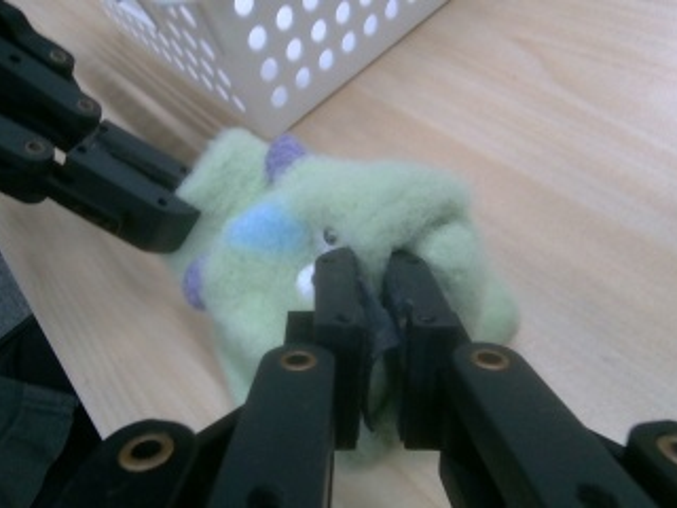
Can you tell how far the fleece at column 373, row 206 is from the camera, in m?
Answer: It's 0.10 metres away.
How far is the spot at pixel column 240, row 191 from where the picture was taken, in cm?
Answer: Maybe 13 centimetres.
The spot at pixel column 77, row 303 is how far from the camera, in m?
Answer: Close to 0.21 metres.
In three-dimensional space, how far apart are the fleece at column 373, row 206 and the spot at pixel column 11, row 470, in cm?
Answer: I get 27 centimetres.
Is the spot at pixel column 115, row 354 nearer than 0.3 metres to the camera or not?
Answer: yep
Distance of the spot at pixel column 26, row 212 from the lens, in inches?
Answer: Roughly 10 inches from the viewpoint.
